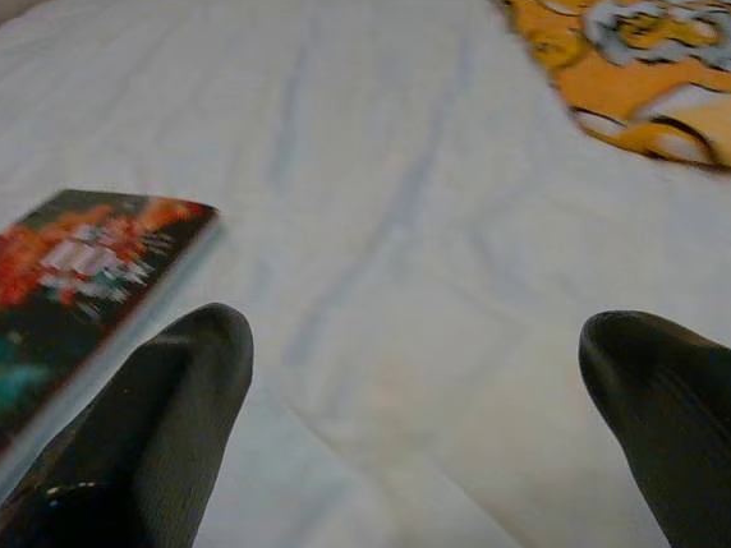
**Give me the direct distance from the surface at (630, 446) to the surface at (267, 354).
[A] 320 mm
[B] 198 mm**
B

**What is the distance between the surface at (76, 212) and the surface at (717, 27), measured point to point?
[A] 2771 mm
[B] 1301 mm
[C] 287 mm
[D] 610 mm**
D

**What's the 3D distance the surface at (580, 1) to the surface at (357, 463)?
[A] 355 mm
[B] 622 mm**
B

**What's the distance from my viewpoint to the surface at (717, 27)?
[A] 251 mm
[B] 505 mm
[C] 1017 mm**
B

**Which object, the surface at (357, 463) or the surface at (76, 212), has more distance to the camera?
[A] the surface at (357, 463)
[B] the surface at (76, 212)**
B

